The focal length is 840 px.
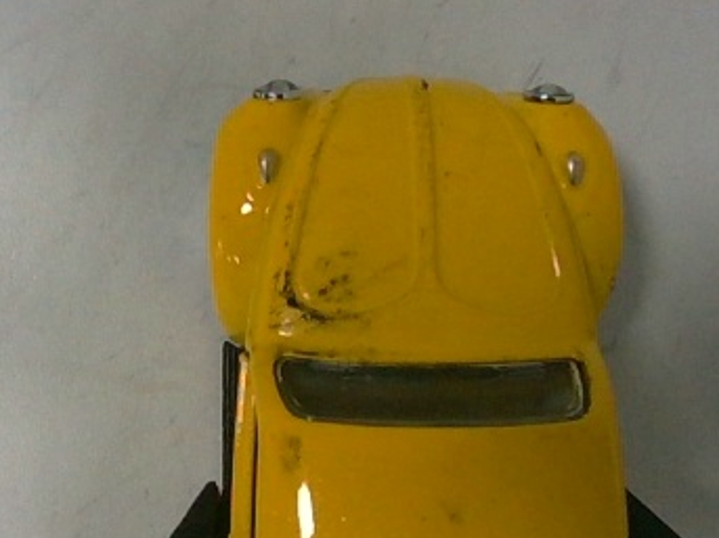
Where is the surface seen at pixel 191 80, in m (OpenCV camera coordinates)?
(-0.022, -0.025, 0.110)

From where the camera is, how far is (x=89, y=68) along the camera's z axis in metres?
0.11

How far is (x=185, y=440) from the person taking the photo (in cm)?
10.5

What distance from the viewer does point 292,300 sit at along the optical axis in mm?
83

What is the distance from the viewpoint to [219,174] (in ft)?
0.30

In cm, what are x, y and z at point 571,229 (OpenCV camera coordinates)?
(2.2, -0.4, 9.1)

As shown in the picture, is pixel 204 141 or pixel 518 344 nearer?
pixel 518 344

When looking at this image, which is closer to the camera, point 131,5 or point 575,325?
point 575,325

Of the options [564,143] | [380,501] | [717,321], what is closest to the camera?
[380,501]

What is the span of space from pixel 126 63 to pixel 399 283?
0.05 meters

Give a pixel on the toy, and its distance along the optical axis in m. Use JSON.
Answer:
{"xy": [424, 436], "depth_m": 0.076}

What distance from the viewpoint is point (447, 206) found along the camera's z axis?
0.09m

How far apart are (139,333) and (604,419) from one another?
2.28 inches

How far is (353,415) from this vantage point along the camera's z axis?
77 millimetres

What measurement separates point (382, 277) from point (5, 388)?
2.11 inches

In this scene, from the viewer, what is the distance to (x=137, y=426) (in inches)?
4.12

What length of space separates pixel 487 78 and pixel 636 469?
57 mm

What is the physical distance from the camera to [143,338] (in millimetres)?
106
